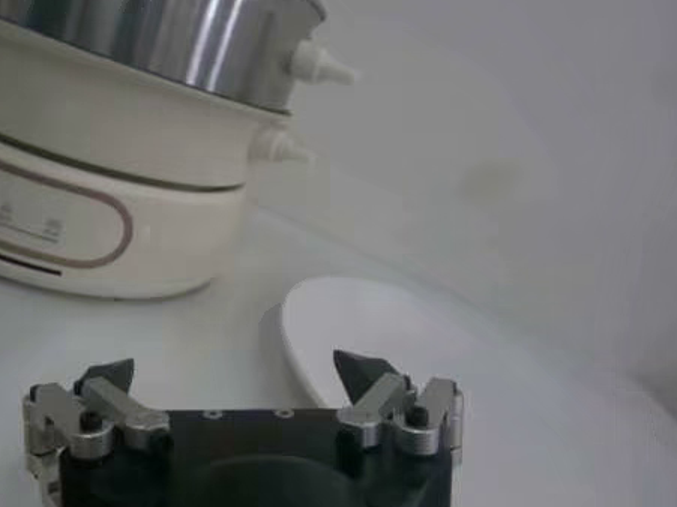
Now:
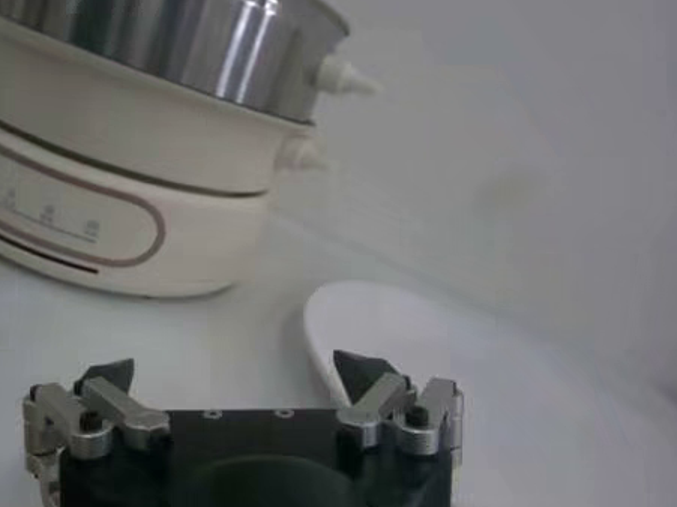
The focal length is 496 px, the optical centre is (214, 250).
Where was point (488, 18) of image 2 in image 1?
[463, 7]
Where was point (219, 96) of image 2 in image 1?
[190, 84]
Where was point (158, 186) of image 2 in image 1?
[125, 181]
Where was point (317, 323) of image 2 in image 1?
[293, 321]
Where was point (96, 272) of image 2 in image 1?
[59, 273]
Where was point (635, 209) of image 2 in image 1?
[606, 199]
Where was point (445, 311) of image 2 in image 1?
[423, 304]
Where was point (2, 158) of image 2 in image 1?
out of view
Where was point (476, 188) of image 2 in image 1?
[452, 179]
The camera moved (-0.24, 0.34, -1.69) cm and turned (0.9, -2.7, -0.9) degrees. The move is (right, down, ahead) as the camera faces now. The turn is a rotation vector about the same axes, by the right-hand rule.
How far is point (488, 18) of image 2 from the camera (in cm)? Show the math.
In image 1: (463, 7)
Lens distortion: small
Without the rotation = (463, 7) rotated by (-0.9, 2.7, 0.9) degrees = (495, 15)
Parallax in x = 495 - 488 = 7 px, too small to triangulate
Estimated depth ≈ 58.7 cm
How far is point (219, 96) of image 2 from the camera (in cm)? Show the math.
In image 1: (190, 84)
Lens distortion: small
Without the rotation = (190, 84) rotated by (-0.9, 2.7, 0.9) degrees = (216, 93)
Parallax in x = 216 - 219 = -3 px, too small to triangulate
Estimated depth ≈ 29.7 cm
